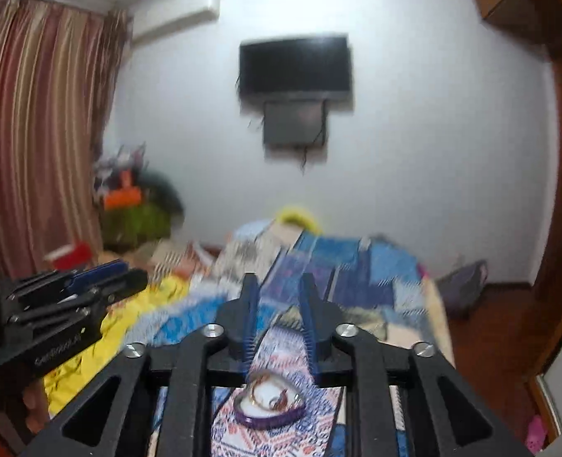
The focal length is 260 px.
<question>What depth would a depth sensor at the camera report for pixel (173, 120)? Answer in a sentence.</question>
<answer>Pixel (173, 120) is at a depth of 1.76 m.</answer>
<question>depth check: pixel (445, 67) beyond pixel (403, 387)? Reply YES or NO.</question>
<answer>YES</answer>
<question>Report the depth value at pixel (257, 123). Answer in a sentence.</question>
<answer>Seen from the camera, pixel (257, 123) lies at a depth of 1.63 m.</answer>
